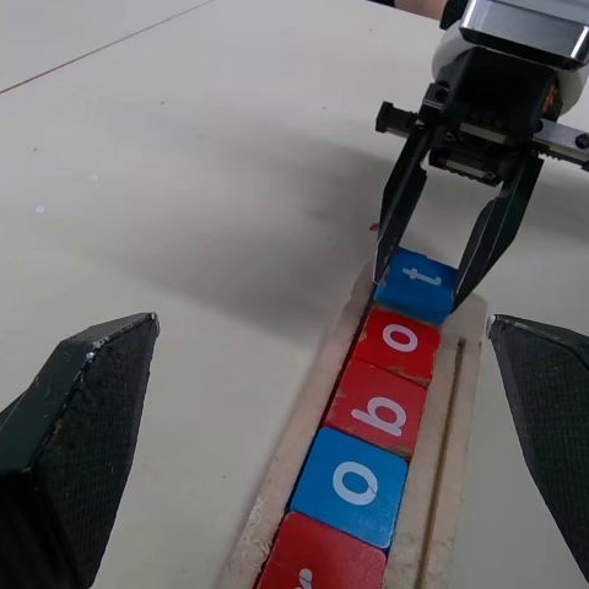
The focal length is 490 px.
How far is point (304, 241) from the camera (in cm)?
24.6
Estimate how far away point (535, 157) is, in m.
0.198
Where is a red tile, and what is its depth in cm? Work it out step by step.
Pixel: (319, 562)
Edge pixels: (273, 550), (381, 550)
Size in the image = 381 − 273 = 108 px
Physical size ≈ 3.1 cm
Distance = focal length × physical size / size in the image = 490 × 3.1 / 108 = 14.1 cm
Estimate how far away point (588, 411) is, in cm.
7.1
